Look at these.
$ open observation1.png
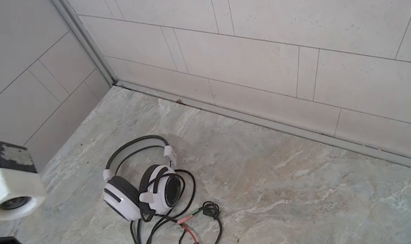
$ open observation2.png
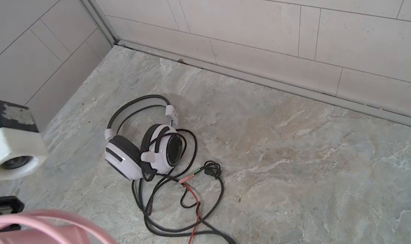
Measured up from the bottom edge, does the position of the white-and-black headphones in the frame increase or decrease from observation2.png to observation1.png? decrease
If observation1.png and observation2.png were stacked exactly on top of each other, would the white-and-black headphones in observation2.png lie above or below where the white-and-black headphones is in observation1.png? above
